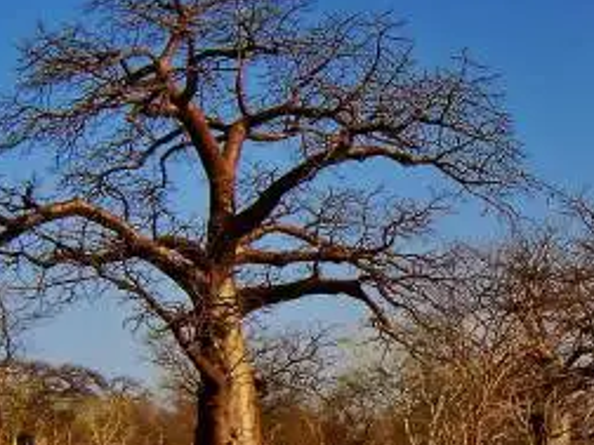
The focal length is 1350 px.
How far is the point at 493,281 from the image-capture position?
934 inches

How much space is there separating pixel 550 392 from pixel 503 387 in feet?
15.6

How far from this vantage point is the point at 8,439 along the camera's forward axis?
113 feet

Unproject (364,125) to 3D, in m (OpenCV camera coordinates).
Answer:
(0.89, -1.27, 18.03)

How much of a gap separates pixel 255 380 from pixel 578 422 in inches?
698

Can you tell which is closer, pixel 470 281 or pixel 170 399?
pixel 470 281

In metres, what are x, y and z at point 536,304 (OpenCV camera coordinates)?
(4.96, 1.70, 27.81)

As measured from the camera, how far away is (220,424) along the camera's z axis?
18998 mm

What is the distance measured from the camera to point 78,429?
62348mm

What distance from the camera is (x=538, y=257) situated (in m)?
30.6

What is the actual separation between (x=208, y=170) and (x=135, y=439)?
132 feet

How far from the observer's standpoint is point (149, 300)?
1836cm

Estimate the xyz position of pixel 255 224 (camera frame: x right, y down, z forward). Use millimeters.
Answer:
(-558, 41, 18887)

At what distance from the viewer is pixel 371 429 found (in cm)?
4744

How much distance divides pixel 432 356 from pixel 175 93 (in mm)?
5222

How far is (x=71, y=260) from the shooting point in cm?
1853

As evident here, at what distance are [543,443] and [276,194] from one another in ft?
78.7

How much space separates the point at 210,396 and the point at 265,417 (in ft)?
88.4

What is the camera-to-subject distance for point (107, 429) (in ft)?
139
